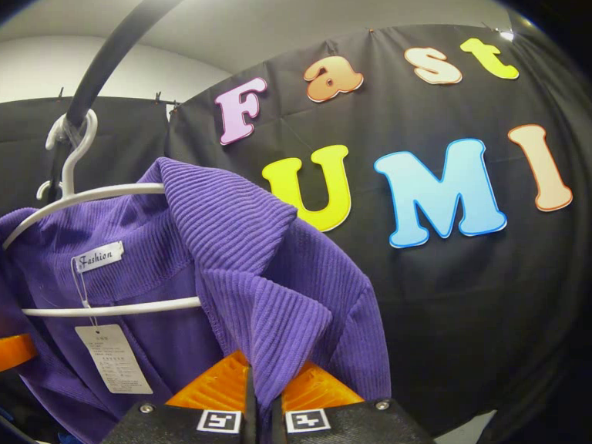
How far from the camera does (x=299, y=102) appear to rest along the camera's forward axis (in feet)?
2.830

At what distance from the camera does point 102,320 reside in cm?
12.8

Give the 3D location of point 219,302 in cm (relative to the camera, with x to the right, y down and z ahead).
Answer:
(-3.5, 4.3, 10.5)

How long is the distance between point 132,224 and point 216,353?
11.8 cm

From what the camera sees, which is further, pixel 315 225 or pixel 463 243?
pixel 315 225

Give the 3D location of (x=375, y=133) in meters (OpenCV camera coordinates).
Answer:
(0.267, -0.323, 0.727)

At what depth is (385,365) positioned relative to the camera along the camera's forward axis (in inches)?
4.73

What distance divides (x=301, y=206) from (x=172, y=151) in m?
0.755

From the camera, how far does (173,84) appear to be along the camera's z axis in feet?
5.010

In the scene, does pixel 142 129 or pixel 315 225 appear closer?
pixel 315 225

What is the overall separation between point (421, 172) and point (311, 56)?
717 mm

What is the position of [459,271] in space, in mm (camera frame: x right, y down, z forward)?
(463, 148, 568)

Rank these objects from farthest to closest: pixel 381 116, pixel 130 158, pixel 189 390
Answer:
pixel 130 158, pixel 381 116, pixel 189 390

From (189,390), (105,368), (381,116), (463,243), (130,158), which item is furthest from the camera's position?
(130,158)

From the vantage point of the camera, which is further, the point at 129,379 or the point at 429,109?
the point at 429,109

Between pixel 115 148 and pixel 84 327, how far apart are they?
1126 millimetres

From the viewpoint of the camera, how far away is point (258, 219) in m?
0.114

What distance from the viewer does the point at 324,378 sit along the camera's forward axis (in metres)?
0.089

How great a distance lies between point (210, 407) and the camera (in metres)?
0.063

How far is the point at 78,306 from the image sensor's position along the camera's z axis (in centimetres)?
12.3

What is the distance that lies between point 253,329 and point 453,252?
26.76 inches

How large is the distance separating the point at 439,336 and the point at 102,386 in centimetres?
75.8

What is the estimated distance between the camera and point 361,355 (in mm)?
118
